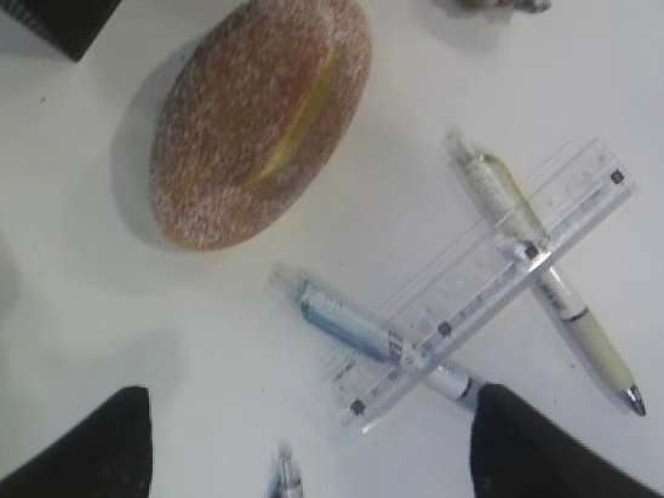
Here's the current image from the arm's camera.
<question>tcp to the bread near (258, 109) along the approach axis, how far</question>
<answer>109 mm</answer>
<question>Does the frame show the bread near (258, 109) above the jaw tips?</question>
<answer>yes</answer>
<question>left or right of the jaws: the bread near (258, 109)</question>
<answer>left</answer>
